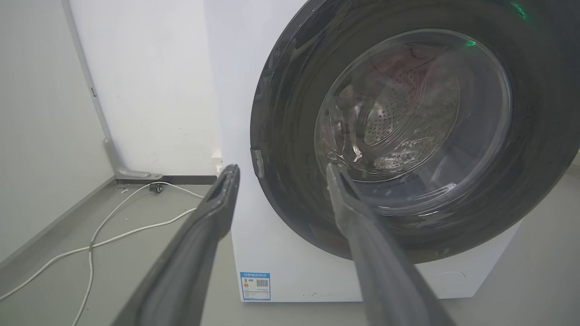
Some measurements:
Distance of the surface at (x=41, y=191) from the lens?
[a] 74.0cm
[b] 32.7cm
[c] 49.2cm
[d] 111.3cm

a

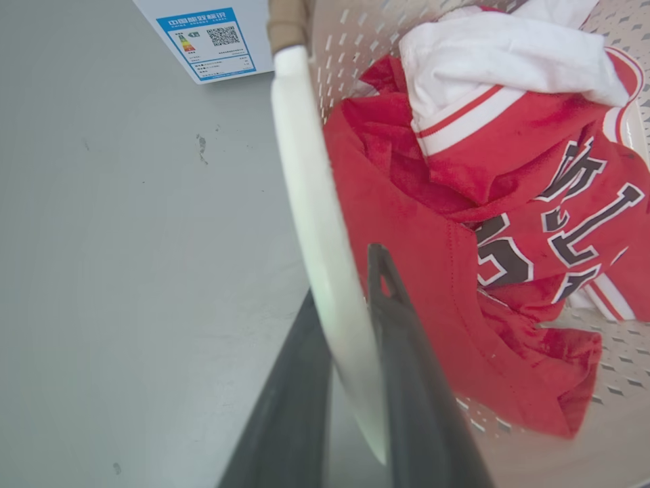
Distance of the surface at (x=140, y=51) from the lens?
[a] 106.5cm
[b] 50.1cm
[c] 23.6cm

b

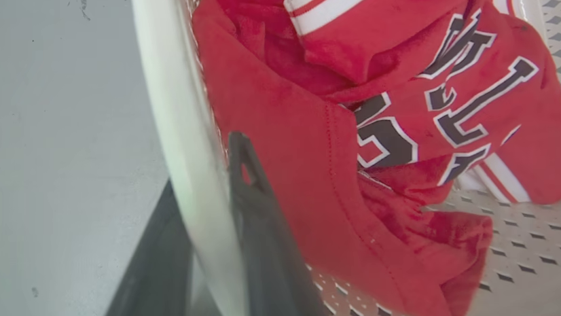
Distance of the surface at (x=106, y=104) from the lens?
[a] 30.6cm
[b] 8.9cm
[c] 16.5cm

a

